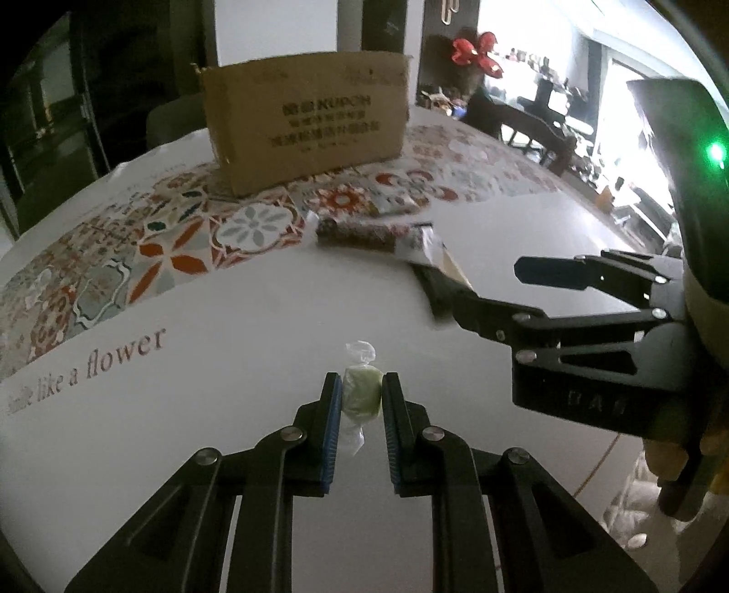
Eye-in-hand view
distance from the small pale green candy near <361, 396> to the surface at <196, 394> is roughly 10.3 cm
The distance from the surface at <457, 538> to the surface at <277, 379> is 13.1 cm.
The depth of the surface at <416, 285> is 19.7 cm.
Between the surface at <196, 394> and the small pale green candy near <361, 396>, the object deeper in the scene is the surface at <196, 394>.
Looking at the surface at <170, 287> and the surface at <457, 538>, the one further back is the surface at <170, 287>.
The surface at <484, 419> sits 13.9 cm from the camera.
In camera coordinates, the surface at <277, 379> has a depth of 15.1 cm.
